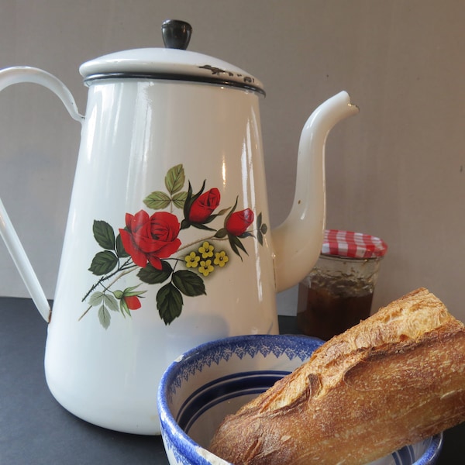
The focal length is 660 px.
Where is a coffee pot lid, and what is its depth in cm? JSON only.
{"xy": [169, 63], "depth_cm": 41.1}
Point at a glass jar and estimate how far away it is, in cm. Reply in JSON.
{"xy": [339, 284], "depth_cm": 59.2}
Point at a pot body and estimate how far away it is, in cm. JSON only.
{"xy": [156, 242], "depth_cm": 42.2}
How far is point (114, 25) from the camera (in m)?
0.59
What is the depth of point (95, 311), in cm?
43.1
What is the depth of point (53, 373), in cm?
45.3
